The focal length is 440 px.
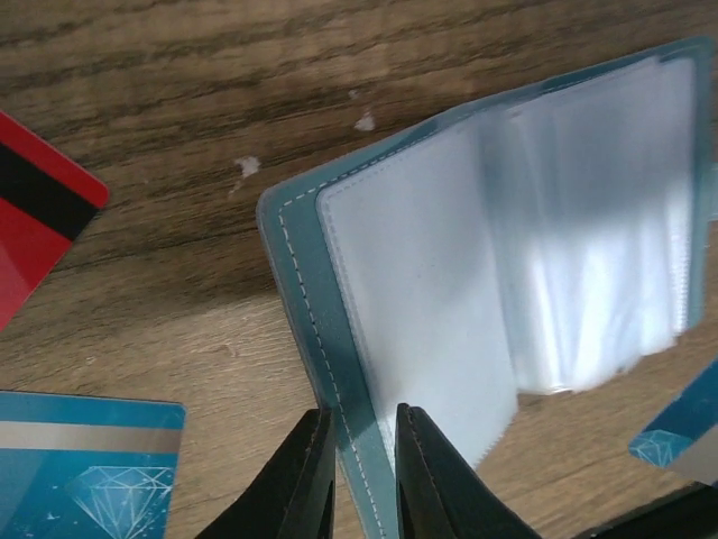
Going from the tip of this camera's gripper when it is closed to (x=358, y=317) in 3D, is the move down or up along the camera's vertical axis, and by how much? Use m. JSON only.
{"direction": "up", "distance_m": 0.025}

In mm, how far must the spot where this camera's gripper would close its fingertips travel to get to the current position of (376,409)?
9

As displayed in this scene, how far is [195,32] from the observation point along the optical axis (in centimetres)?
10.1

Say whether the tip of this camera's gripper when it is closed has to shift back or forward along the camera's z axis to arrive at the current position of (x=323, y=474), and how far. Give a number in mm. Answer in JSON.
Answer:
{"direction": "back", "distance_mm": 17}

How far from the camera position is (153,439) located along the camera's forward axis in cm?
13.1

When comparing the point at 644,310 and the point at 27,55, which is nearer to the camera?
the point at 27,55

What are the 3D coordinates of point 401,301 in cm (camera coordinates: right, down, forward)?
(0.9, 0.7, 10.6)

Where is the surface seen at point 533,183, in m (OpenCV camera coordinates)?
(0.046, -0.024, 0.118)

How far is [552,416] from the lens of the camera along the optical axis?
17.5 cm

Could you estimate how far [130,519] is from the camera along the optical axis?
138 millimetres

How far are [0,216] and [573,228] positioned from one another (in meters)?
0.146

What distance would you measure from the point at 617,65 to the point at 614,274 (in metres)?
0.059

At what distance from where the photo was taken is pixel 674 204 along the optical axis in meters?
0.135

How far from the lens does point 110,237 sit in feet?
0.362

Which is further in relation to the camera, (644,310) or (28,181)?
(644,310)

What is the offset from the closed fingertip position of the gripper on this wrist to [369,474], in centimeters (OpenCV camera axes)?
(0.1, 1.3, 1.0)

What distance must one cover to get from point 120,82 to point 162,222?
34 millimetres

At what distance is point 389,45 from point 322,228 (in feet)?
0.192

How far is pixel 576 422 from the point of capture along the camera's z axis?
0.590 feet

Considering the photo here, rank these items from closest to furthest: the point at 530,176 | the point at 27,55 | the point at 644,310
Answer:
the point at 27,55, the point at 530,176, the point at 644,310

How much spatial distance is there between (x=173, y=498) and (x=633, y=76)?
0.185 metres

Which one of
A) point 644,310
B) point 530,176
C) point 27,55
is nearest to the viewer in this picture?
point 27,55

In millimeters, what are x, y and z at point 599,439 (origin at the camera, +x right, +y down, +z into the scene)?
(102, 71, 187)

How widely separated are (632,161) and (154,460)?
16.6 centimetres

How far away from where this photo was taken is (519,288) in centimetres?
13.0

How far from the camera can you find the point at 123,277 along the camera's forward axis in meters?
0.114
